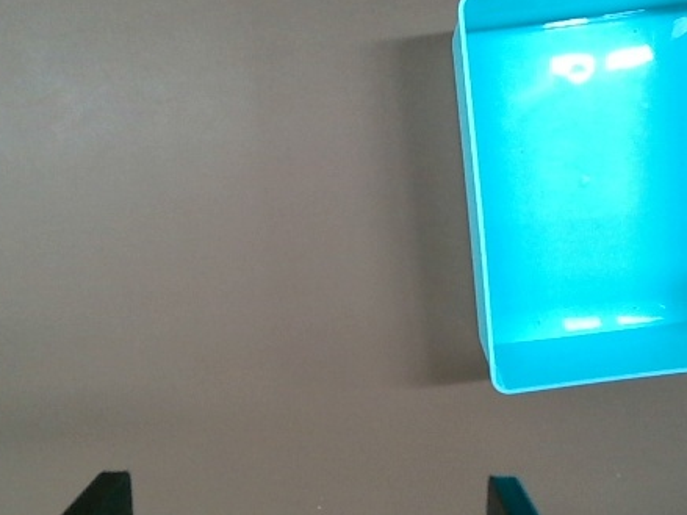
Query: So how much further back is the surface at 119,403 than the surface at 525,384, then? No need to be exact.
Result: 11 centimeters
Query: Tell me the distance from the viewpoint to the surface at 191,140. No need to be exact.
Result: 58 centimeters
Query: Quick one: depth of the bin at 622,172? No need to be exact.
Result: 57 centimeters
